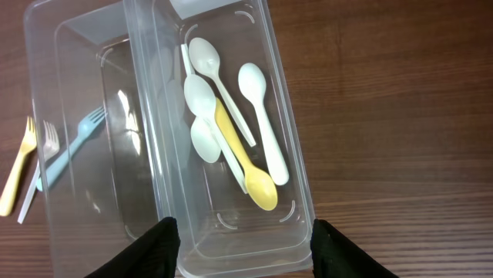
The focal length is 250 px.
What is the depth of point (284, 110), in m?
0.32
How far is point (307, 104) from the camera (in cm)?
31.3
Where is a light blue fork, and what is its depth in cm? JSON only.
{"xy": [89, 123], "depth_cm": 36.7}
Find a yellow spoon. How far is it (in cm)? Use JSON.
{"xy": [259, 184], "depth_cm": 29.6}
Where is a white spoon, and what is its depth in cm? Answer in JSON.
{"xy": [250, 76], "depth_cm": 30.8}
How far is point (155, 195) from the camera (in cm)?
33.0
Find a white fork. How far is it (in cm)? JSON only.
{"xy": [51, 144], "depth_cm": 37.6}
